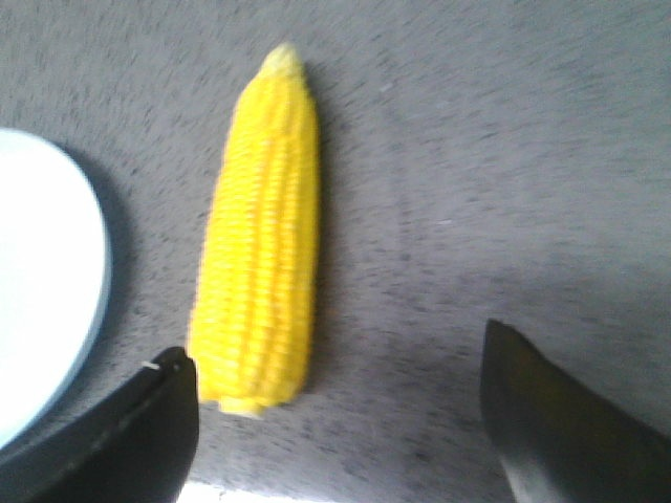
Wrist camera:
The spot at 149,234 sits 0.278m from the camera.
Seen from the camera, the spot at 173,363 lies at a depth of 0.103m.
The z-distance from the camera to the spot at 137,236 is 0.278m.
The vector from the spot at 519,55 to the spot at 149,234 has a length of 0.222m.
The Euclidean distance from the spot at 430,103 to the spot at 173,363 measures 0.218m.
The distance from the camera to the spot at 344,73 is 0.295m.
The camera is separated from the spot at 519,55 by 0.281m.
The camera sees the spot at 430,103 at a depth of 0.279m.
